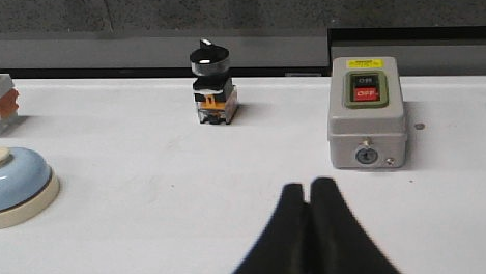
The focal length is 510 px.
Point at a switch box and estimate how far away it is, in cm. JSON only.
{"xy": [368, 112], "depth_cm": 37.4}
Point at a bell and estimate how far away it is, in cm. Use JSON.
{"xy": [12, 186], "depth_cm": 36.5}
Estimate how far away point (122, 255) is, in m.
0.337
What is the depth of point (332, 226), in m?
0.089
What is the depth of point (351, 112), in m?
0.377
